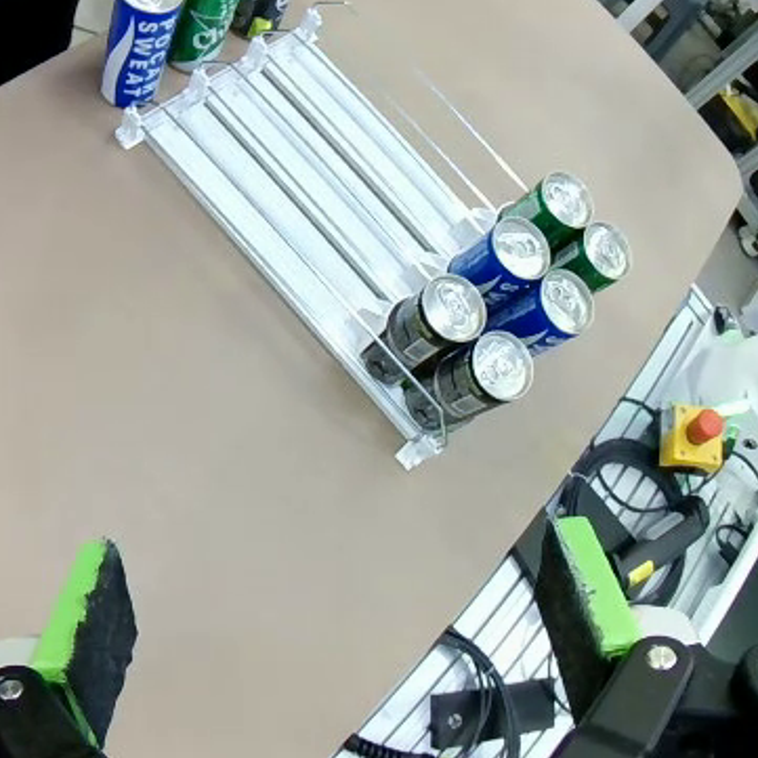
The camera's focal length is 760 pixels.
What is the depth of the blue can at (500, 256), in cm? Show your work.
True span ≈ 5.0 cm
Endpoints: (484, 238), (528, 289)
Span in pixels = √((528 - 484)² + (289 - 238)²) = 67 px
Distance = focal length · true span / span in pixels = 760 · 5.0 / 67 = 56.7 cm
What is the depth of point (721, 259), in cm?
215.8
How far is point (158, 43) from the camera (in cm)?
57.4
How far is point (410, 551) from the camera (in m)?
0.598
